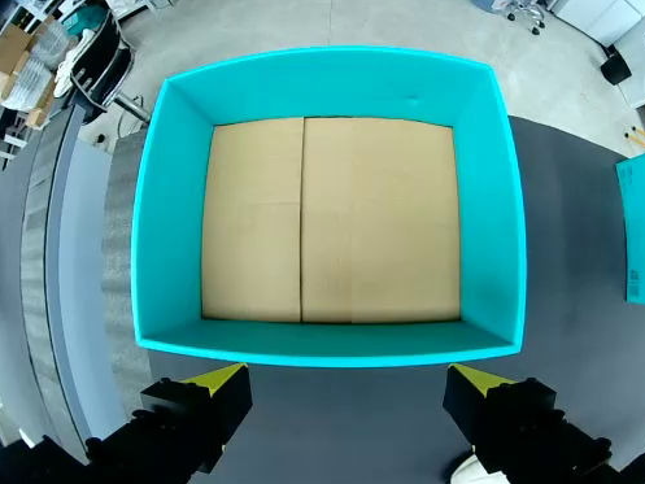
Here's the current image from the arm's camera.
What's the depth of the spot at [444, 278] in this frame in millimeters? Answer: Approximately 329 mm.
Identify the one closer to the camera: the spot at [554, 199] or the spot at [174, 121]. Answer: The spot at [174, 121].
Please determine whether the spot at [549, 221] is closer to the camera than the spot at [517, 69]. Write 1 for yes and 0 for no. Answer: 1
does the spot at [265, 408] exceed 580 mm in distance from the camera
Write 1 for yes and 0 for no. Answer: 0
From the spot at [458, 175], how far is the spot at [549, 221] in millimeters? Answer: Approximately 177 mm.
